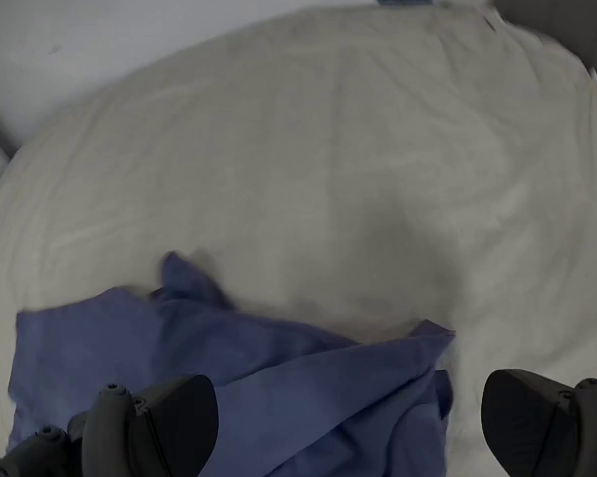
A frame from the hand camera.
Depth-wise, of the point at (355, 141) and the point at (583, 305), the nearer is the point at (583, 305).
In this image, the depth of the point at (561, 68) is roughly 0.269 meters.
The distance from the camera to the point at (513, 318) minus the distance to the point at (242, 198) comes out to -0.121 meters.
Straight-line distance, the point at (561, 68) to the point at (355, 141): 0.411 meters.
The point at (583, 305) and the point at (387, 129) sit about 0.275 meters from each other.
